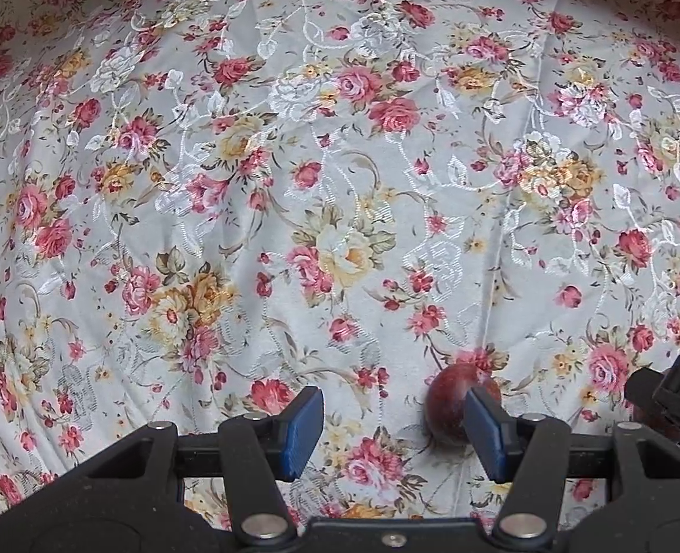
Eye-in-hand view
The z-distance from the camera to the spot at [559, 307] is 0.216 m.
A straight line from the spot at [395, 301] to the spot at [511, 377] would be 0.072 m long.
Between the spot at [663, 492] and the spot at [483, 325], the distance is 0.162 m.
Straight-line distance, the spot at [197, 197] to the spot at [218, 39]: 0.122 m.
